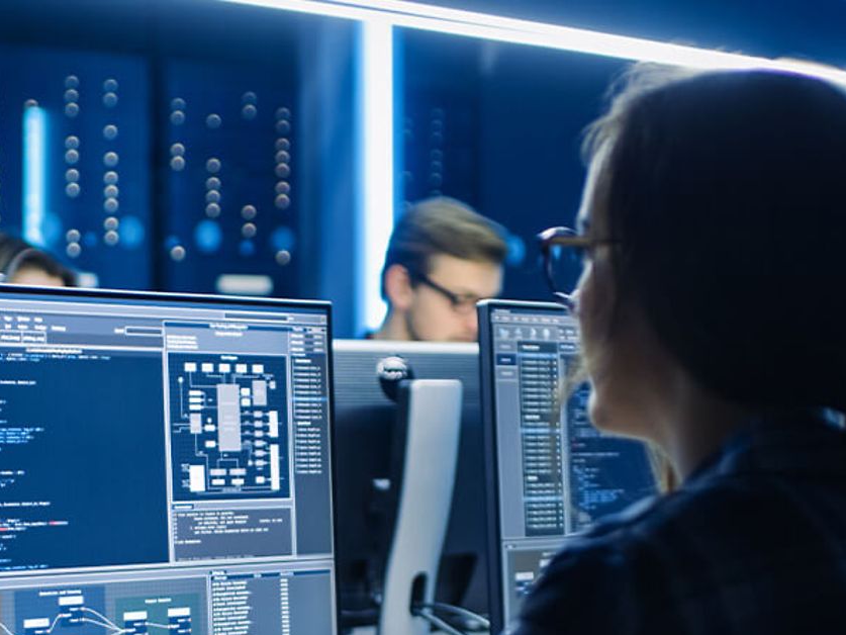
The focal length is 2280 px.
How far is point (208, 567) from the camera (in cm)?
238.1
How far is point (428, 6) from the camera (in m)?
2.77
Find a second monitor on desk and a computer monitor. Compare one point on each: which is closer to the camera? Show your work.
Second monitor on desk: pixel (543, 449), depth ≈ 262.0 cm
Computer monitor: pixel (75, 519), depth ≈ 229.6 cm
Depths: 229.6 < 262.0
Answer: computer monitor
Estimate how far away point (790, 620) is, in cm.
162.8
